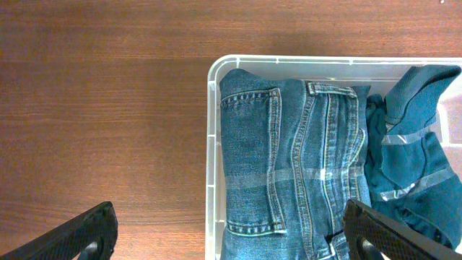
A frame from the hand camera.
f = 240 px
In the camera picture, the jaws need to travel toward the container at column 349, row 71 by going up.
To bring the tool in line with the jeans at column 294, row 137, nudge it right.
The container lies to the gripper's right.
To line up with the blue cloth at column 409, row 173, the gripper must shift right.
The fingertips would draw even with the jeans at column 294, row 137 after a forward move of 166 millimeters.
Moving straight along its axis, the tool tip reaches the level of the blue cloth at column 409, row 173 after 162 millimeters.
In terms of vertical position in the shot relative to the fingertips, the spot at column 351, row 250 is further down.
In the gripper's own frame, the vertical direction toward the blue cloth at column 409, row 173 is down.
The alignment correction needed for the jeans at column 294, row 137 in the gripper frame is 70 millimeters right and 52 millimeters down.
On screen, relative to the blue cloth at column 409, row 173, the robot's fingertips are lower.
